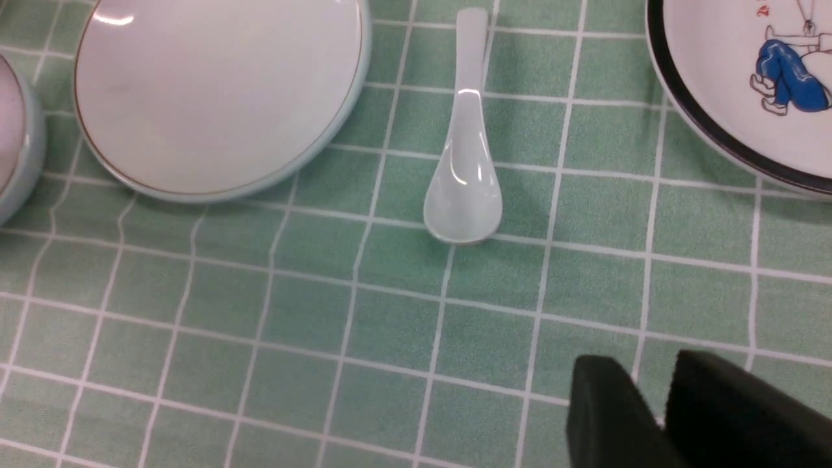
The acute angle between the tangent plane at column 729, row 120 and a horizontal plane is 35 deg.
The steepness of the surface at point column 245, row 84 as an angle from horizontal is 2 deg.
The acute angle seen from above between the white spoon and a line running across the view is 89 deg.
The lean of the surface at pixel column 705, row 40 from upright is 75 deg.
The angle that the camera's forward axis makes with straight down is 18 deg.
